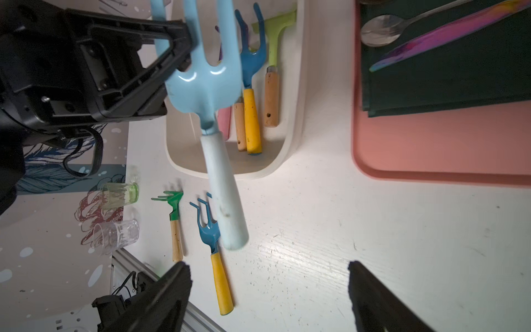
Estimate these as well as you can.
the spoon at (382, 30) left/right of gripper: Right
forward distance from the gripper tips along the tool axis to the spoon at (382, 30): 0.201 m
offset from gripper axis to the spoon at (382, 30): Right: 0.135 m; up: 0.121 m
